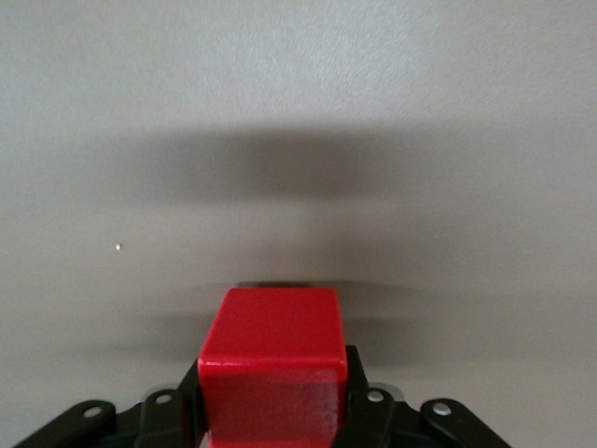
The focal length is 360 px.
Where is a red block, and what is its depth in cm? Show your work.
Pixel: (272, 361)
Opposite edges: (198, 368), (346, 368)
Span in the image = 346 - 198 = 148 px
True span ≈ 4.9 cm
Depth = focal length · true span / span in the image = 360 · 4.9 / 148 = 11.9 cm
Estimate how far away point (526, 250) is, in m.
0.164
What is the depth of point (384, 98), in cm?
14.5
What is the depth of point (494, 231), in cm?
16.1
